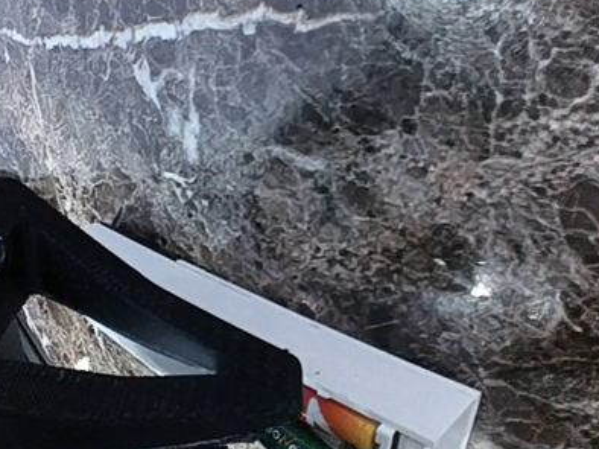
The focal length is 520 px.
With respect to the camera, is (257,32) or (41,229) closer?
(41,229)

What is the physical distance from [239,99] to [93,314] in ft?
0.216

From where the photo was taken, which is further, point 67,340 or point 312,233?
point 67,340

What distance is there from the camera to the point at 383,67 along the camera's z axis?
102 mm

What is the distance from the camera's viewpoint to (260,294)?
0.142m

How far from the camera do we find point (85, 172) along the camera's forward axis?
202 millimetres

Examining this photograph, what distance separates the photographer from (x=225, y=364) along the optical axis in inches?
3.59

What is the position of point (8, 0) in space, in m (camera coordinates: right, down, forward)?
(-0.160, -0.123, 0.238)

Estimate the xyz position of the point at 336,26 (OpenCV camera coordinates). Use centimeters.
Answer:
(0.8, -4.3, 10.7)

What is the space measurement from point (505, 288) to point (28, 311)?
12.13 inches

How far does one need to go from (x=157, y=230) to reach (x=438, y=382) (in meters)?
0.108

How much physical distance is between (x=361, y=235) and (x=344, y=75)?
35 millimetres

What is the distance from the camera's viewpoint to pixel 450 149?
96 millimetres

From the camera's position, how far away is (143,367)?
0.667 feet

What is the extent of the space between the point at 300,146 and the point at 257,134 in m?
0.014

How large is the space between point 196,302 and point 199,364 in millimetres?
46

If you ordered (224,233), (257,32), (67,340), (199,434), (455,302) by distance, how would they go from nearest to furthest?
(199,434), (455,302), (257,32), (224,233), (67,340)

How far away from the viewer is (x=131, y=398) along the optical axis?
0.075 meters

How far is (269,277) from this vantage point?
0.138 metres

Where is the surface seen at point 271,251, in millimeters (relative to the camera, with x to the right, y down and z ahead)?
(-7, 7, 136)

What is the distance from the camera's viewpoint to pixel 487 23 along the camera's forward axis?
85mm

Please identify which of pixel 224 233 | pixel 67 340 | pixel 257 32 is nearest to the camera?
pixel 257 32

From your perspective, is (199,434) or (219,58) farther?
(219,58)
